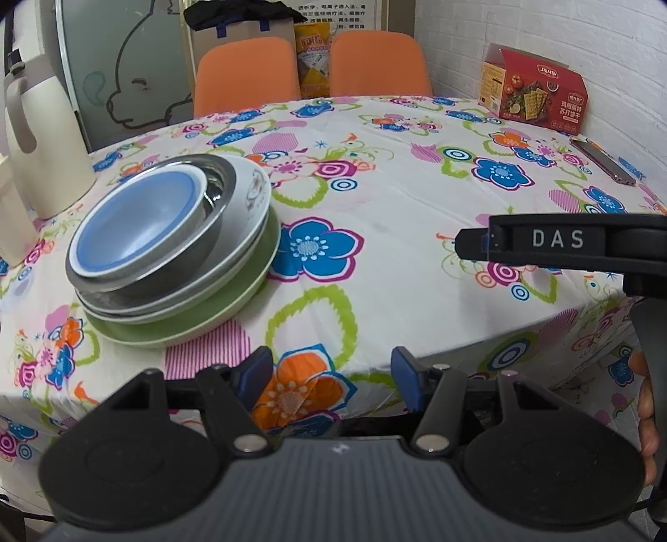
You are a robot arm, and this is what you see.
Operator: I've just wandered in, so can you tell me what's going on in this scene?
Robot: A table with a colorful flowered cloth holds a pile of bowls and dishes, a white jug and a red box, with two orange chairs on the far side. A black gripper reaches in from the bottom of the view, and someone's hand holds a black device marked DAS on the right. Behind the table are a white brick wall and a panel with a cartoon outline on it.
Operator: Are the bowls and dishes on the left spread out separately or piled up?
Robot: Piled up in one stack
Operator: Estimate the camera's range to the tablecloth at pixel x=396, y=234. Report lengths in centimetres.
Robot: Looks like 27.0cm.
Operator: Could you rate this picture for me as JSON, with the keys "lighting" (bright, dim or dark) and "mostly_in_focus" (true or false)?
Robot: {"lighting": "bright", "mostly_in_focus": true}
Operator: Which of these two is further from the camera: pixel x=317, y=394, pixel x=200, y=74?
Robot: Looks like pixel x=200, y=74.
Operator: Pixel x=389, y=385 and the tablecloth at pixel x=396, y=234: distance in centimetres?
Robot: Around 13.4cm, point to point.
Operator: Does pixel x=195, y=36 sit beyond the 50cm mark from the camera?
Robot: Yep.
